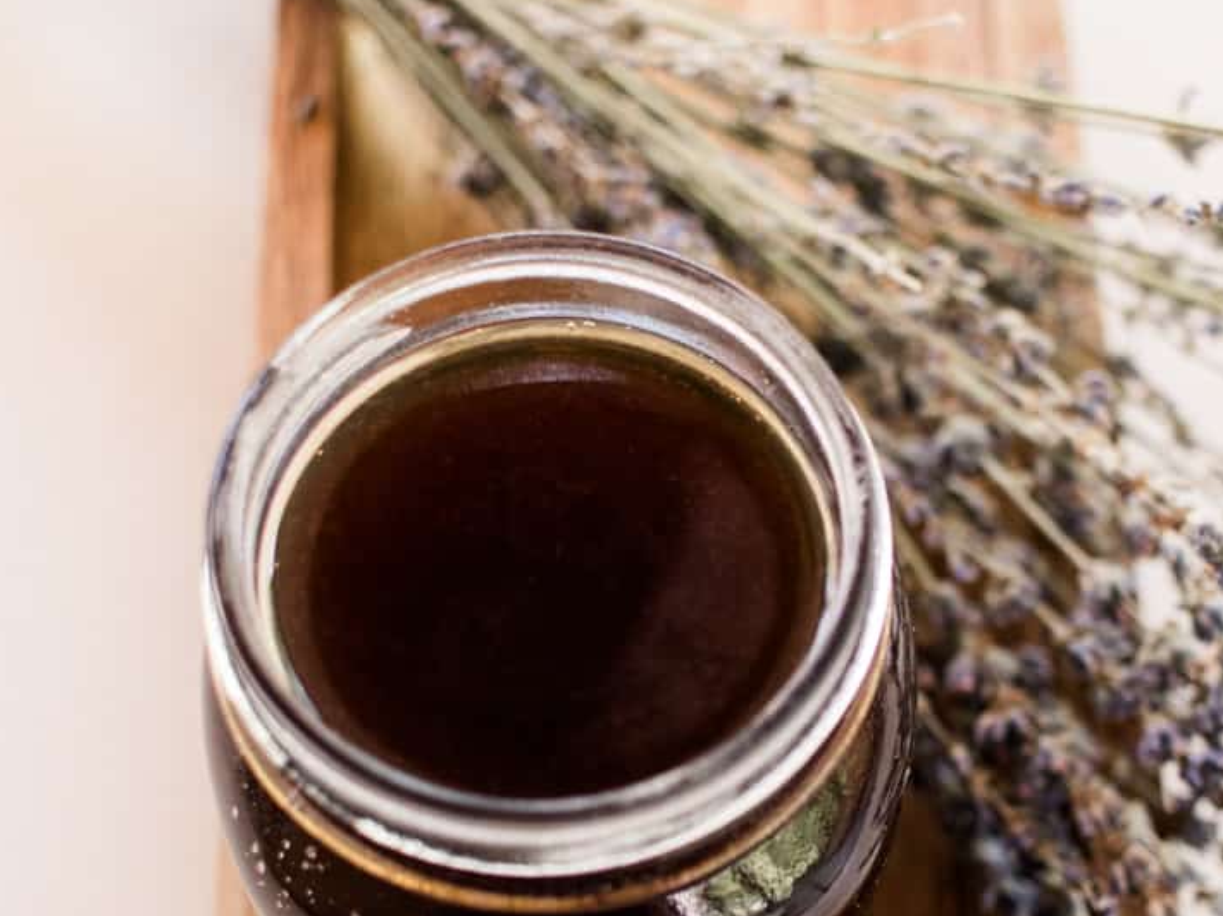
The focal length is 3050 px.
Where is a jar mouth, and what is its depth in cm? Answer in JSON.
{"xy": [550, 305], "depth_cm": 37.4}
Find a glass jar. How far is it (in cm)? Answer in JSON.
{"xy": [562, 884], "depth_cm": 33.8}
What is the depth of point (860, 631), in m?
0.34
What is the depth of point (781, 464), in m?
0.37
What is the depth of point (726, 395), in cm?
37.4
